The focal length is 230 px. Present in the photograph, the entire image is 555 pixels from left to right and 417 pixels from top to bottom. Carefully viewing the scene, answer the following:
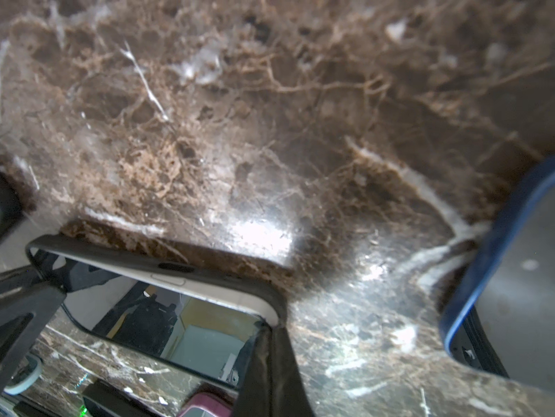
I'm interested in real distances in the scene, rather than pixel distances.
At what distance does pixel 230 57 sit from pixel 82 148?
0.267 feet

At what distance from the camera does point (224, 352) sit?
0.122 metres

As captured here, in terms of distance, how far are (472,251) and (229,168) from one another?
0.276ft

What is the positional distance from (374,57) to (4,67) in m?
0.144

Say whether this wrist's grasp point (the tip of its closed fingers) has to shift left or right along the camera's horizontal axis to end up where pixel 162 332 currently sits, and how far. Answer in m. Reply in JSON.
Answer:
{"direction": "left", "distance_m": 0.063}

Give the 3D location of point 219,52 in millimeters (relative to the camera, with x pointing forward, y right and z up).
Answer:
(70, -18, 44)

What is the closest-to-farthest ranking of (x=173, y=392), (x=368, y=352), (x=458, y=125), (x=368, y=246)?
1. (x=458, y=125)
2. (x=368, y=246)
3. (x=368, y=352)
4. (x=173, y=392)

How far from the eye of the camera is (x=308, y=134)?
0.240 feet

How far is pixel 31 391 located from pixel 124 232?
0.392 meters

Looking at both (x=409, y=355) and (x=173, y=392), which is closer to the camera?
(x=409, y=355)

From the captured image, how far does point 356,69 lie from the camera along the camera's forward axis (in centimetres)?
6.3

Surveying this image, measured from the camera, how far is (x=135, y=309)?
0.133 metres

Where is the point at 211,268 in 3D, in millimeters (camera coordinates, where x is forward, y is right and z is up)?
(111, -32, -27)

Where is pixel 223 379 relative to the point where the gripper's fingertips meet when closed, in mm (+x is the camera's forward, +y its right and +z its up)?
(37, -28, -41)

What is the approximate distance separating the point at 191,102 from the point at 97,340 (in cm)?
20.2

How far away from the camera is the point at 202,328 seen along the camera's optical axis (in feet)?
0.395

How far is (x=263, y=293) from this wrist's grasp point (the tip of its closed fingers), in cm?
1.7

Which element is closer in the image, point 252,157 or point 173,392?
point 252,157

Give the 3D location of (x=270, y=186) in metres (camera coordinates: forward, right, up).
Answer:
(0.084, -0.003, 0.008)

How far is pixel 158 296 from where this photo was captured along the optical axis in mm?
122

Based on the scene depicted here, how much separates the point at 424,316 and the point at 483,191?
0.158ft

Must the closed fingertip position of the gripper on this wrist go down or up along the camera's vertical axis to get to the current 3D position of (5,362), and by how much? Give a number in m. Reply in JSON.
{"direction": "down", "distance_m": 0.026}

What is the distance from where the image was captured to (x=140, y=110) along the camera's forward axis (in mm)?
86

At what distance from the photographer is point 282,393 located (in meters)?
0.062

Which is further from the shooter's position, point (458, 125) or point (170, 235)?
point (170, 235)

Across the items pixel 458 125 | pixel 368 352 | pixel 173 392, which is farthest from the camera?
pixel 173 392

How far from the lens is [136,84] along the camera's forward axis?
82 millimetres
